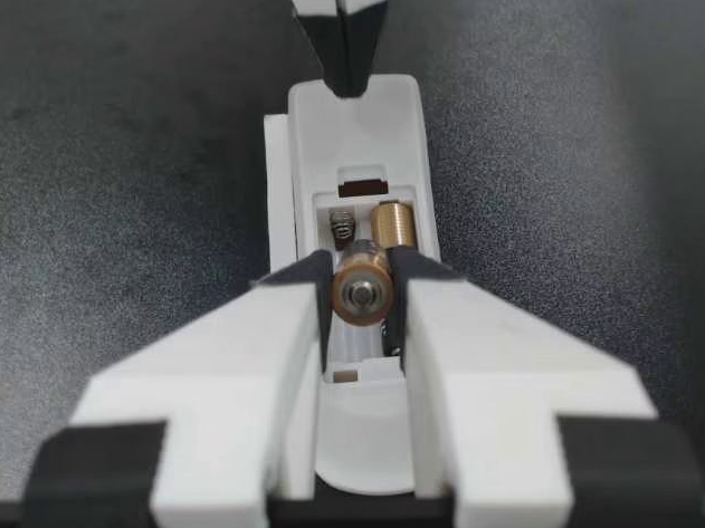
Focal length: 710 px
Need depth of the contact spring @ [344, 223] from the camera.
23 centimeters.
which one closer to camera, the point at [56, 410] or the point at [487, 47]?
The point at [56, 410].
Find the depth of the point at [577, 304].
23 centimeters.
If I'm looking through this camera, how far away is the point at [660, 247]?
24 centimeters.
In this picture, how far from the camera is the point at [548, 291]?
24 centimeters.
